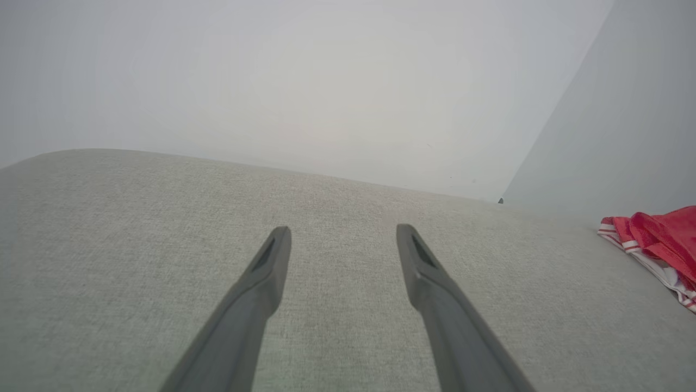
(1) Judge whether the pale wall at pixel x=326, y=81 lies more than 100 cm away from the camera.
Solution: nope
(2) Depth-wise, the spot at x=55, y=195 or the spot at x=322, y=377: which comes first? Tell me briefly.
Solution: Pretty sure it's the spot at x=322, y=377.
(3) Hey, which is nearer the camera, the spot at x=364, y=169 or the spot at x=86, y=173? Tell me briefly.
Solution: The spot at x=86, y=173 is closer to the camera.
